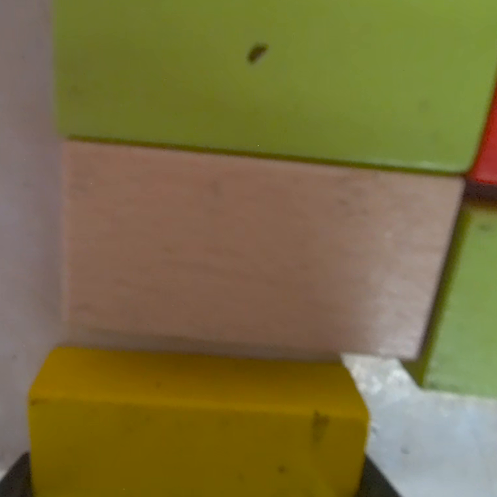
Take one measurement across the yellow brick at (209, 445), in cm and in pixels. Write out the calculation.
True span: about 5.8 cm
Edge pixels: (31, 435), (363, 454)
Span in pixels = sqrt((363 - 31)^2 + (454 - 435)^2) = 333 px
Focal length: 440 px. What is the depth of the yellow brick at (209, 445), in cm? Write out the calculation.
Depth = focal length * true span / span in pixels = 440 * 5.8 / 333 = 7.7 cm
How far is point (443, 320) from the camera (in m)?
0.071
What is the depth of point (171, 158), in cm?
6.4
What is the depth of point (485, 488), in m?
0.099
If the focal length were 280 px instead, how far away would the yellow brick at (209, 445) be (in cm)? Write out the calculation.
Depth = focal length * true span / span in pixels = 280 * 5.8 / 333 = 4.9 cm
